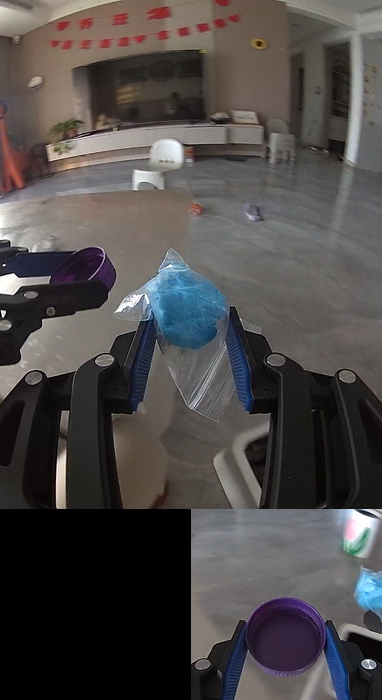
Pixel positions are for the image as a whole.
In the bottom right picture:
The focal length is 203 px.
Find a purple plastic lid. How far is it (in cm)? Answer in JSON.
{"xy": [285, 640], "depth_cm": 11.9}
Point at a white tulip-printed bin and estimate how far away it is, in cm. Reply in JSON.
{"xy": [361, 534], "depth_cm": 120.6}
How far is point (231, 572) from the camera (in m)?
1.042
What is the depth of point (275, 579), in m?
1.039
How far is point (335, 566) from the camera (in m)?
1.189
